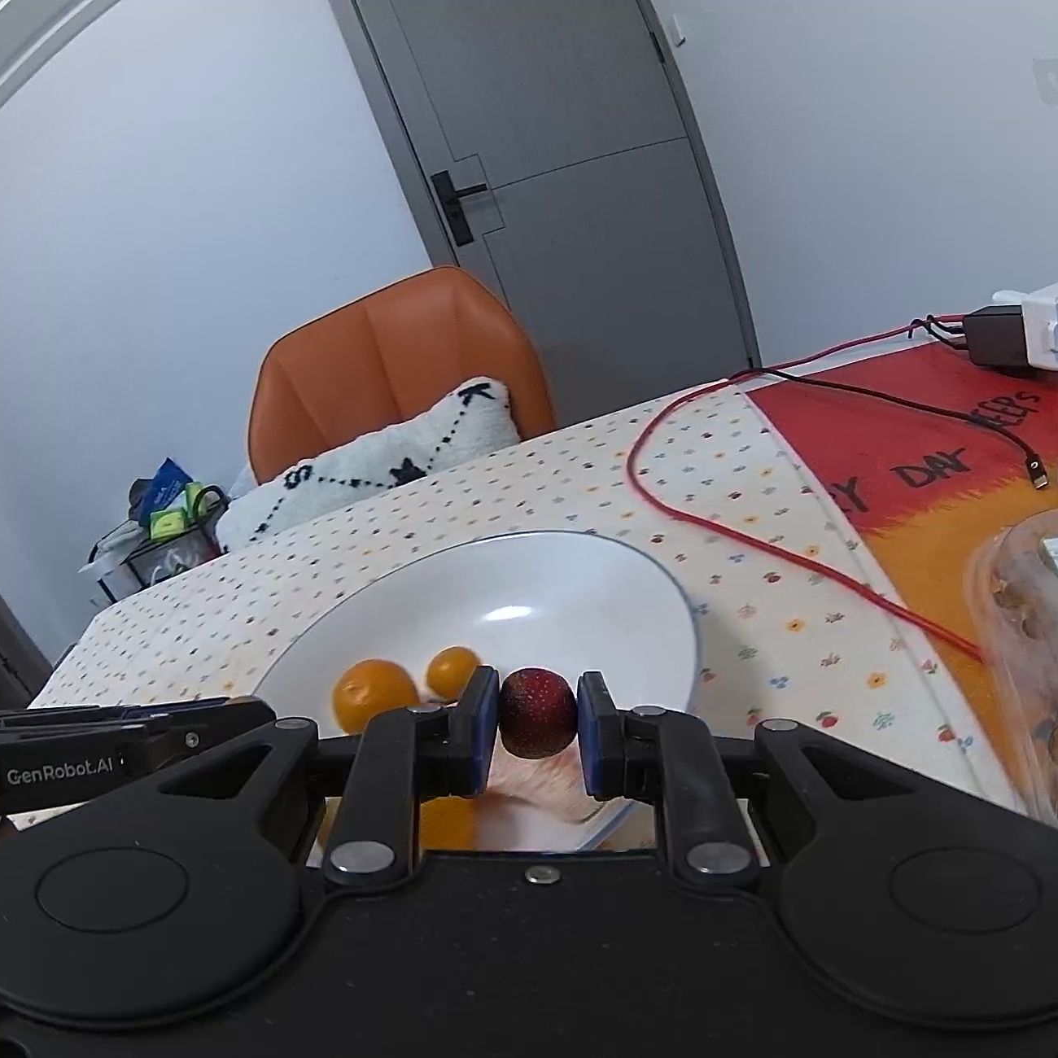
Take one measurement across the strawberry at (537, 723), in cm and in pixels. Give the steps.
Actual span ~ 2.0 cm
Endpoints: (537, 667), (537, 759)
Span in the image = 759 - 667 = 92 px
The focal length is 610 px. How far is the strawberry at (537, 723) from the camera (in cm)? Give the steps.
Depth = focal length * actual span / span in the image = 610 * 2.0 / 92 = 13.3 cm
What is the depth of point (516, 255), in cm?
165.8
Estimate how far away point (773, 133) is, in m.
1.066
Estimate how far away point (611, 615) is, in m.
0.256
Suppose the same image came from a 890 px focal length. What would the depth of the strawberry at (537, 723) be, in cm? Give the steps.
Depth = focal length * actual span / span in the image = 890 * 2.0 / 92 = 19.3 cm
